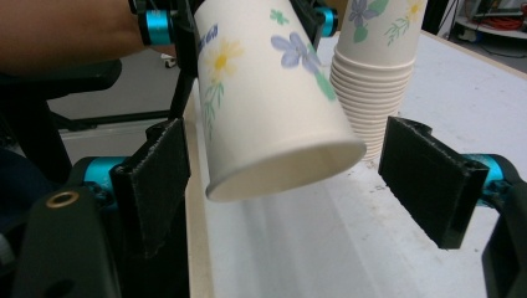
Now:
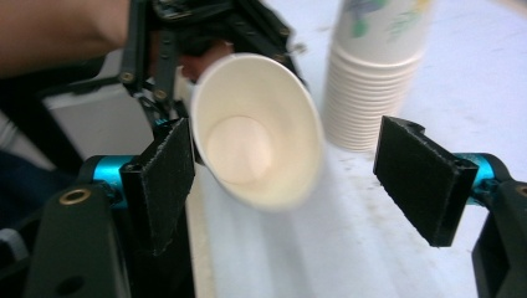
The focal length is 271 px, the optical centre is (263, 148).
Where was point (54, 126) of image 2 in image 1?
[55, 134]
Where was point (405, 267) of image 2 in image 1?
[412, 262]
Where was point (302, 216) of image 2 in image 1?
[305, 213]
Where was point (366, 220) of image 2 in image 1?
[369, 218]
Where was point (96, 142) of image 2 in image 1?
hidden
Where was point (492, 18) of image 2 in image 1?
[469, 66]
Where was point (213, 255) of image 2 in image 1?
[212, 246]
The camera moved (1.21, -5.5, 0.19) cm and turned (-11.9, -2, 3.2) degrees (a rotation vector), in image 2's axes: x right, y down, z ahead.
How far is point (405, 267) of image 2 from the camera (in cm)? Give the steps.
Match in image 1: (412, 262)
Lens distortion: small
Without the rotation = (412, 262) rotated by (11.9, 2, -3.2) degrees = (420, 194)
Disparity in y = 194 - 267 = -73 px
Pixels from centre = 194 - 148 = 46 px
Depth = (focal length · move down - pixels from centre · move ahead) / disparity = (271 · (-5.5) - 46 · 0.19) / (-73) = (-1490.5 - 8.74) / (-73) = -1499.24 / (-73) = 20.5 cm
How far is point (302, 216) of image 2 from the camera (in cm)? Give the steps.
Match in image 1: (305, 213)
Lens distortion: small
Without the rotation = (305, 213) rotated by (11.9, 2, -3.2) degrees = (315, 153)
Disparity in y = 153 - 216 = -63 px
Pixels from centre = 153 - 148 = 5 px
Depth = (focal length · move down - pixels from centre · move ahead) / disparity = (271 · (-5.5) - 5 · 0.19) / (-63) = (-1490.5 - 0.95) / (-63) = -1491.45 / (-63) = 23.7 cm
